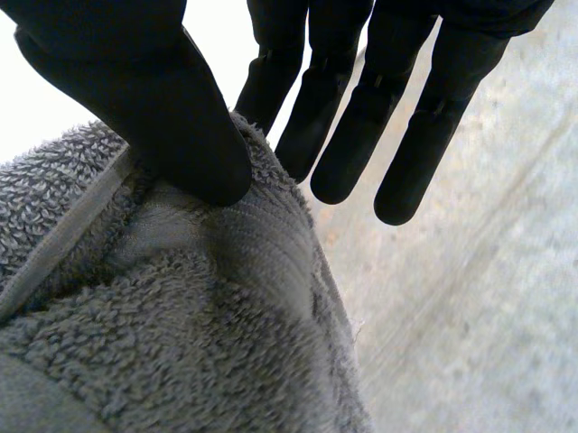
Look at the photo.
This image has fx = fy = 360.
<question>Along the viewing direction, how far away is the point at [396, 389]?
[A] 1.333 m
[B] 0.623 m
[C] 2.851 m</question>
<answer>[B] 0.623 m</answer>
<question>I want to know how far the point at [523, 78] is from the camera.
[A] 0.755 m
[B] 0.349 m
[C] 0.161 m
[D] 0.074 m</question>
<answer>[A] 0.755 m</answer>
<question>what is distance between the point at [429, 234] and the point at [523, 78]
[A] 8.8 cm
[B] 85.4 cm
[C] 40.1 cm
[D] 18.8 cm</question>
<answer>[C] 40.1 cm</answer>
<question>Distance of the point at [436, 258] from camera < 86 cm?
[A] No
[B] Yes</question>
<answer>[B] Yes</answer>
